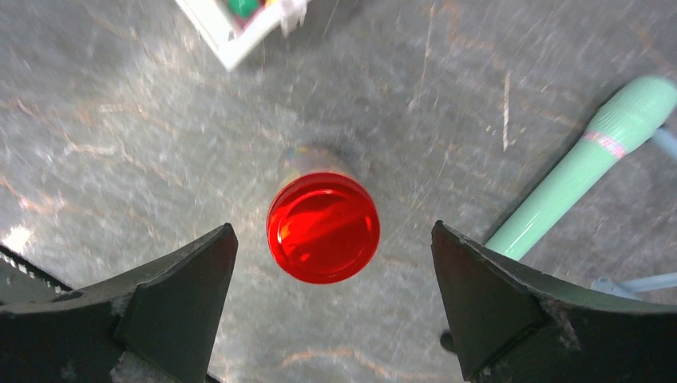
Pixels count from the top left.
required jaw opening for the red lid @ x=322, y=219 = 2.4 inches
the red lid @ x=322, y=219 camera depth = 7.3 inches
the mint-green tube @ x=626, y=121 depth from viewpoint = 11.3 inches
